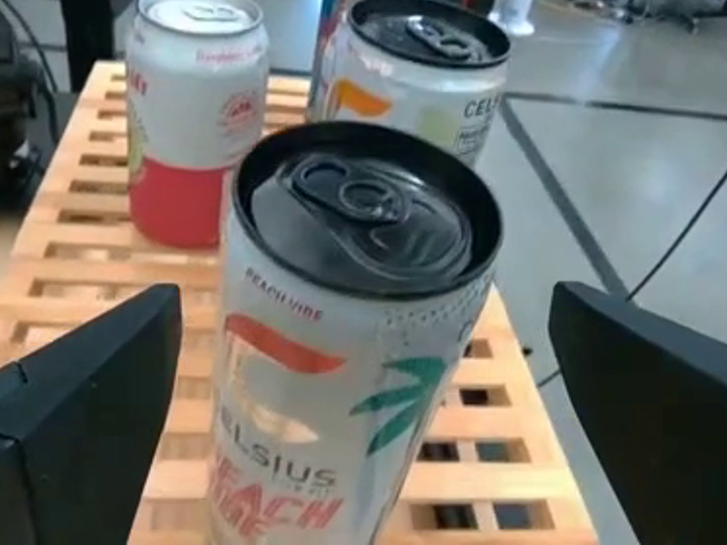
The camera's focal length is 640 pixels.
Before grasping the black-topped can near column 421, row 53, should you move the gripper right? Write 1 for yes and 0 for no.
1

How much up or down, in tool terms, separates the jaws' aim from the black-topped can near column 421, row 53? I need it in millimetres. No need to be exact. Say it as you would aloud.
Twenty-eight millimetres up

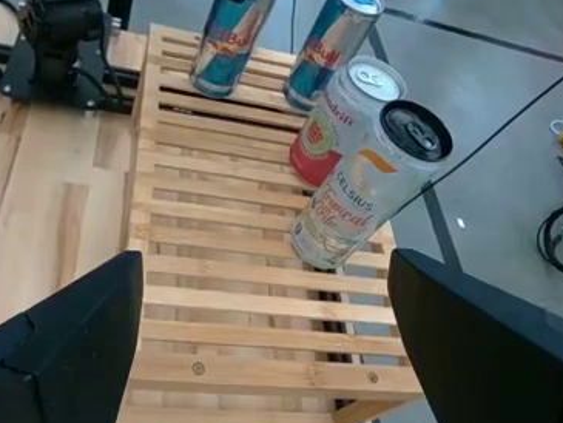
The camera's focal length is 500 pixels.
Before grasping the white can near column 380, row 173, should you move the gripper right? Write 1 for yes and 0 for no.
1

